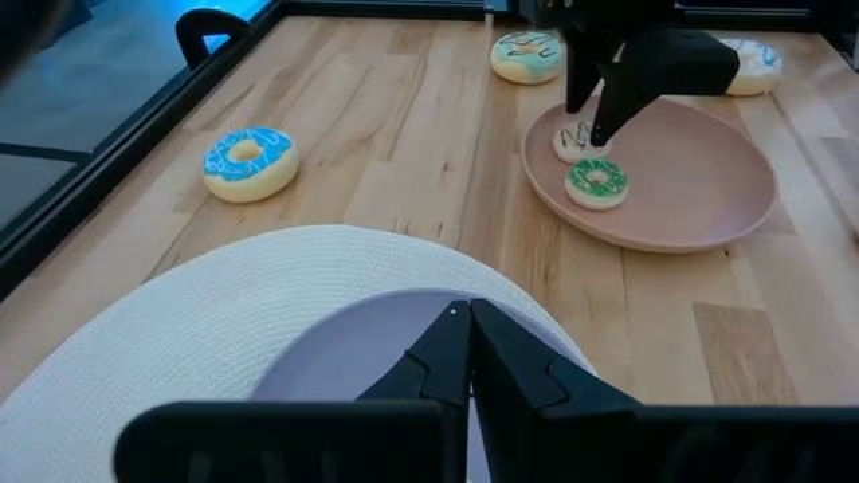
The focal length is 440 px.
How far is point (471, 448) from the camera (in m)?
0.231
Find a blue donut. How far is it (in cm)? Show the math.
Pixel: (275, 142)
Endpoints: (205, 174), (280, 133)
Apparent size = sqrt((280 - 205)^2 + (174 - 133)^2) = 85 px
Actual size ≈ 7.3 cm
Distance = focal length * actual size / apparent size = 440 * 7.3 / 85 = 37.8 cm
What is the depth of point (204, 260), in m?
0.332
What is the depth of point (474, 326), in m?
0.089
